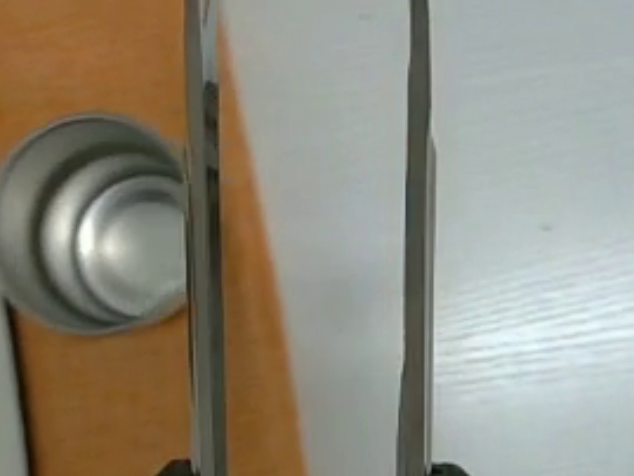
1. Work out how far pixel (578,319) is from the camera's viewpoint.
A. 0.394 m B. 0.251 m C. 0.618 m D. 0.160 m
A
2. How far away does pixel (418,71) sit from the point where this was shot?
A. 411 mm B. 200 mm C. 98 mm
A
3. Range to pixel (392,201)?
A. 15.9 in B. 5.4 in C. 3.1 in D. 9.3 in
A
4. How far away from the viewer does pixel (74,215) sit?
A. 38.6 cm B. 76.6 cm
A
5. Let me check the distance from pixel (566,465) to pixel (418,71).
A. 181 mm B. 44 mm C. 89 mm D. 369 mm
A
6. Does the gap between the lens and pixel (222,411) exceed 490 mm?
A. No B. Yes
A
